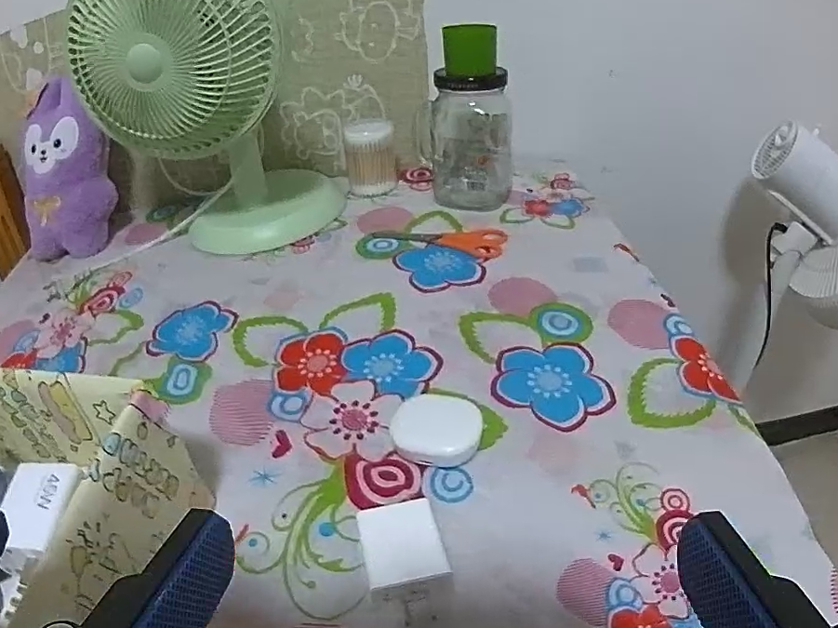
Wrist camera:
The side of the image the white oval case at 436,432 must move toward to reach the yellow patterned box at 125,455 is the left.
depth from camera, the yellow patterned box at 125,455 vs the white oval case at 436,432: closer
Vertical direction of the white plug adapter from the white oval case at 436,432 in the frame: down
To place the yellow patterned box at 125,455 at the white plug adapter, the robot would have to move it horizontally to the right in the image.
